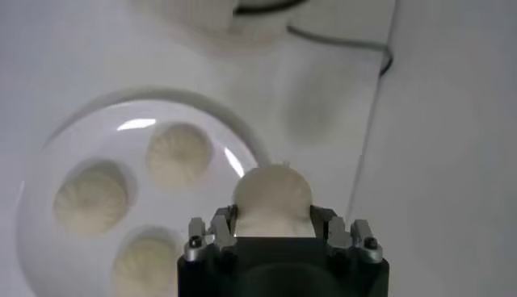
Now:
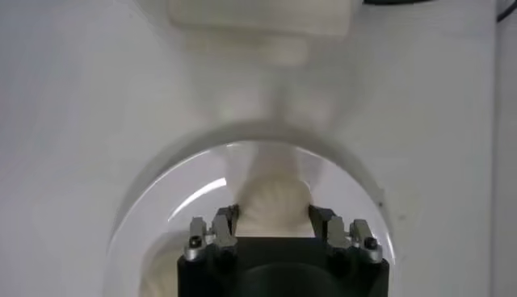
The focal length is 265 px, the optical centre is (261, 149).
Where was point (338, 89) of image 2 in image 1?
[255, 100]
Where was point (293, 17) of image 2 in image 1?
[237, 40]
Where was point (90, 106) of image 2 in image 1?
[59, 50]
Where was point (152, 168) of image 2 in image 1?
[95, 112]
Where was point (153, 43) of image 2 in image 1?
[127, 22]
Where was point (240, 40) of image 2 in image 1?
[193, 42]
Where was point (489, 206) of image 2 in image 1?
[337, 213]
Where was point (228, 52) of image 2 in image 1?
[182, 47]
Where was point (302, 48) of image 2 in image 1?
[237, 63]
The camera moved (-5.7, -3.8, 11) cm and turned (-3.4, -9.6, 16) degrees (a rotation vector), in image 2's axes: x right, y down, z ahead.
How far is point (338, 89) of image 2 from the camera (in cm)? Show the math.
Same point in image 1: (255, 100)
Lens distortion: small
With the camera's turn undone = (255, 100) rotated by (3.4, 9.6, -16) degrees = (283, 81)
Disparity in x = 283 - 338 = -55 px
Pixels from centre = 283 - 261 = 22 px
Depth = (focal length * move right - pixels from centre * move ahead) / disparity = (265 * (-5.7) - 22 * 11) / (-55) = (-1510.5 - 242) / (-55) = -1752.5 / (-55) = 31.9 cm
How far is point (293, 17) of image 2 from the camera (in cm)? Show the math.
Same point in image 1: (237, 40)
Lens distortion: small
With the camera's turn undone = (237, 40) rotated by (3.4, 9.6, -16) degrees = (249, 28)
Disparity in x = 249 - 293 = -44 px
Pixels from centre = 249 - 261 = -12 px
Depth = (focal length * move right - pixels from centre * move ahead) / disparity = (265 * (-5.7) - (-12) * 11) / (-44) = (-1510.5 - (-132)) / (-44) = -1378.5 / (-44) = 31.3 cm
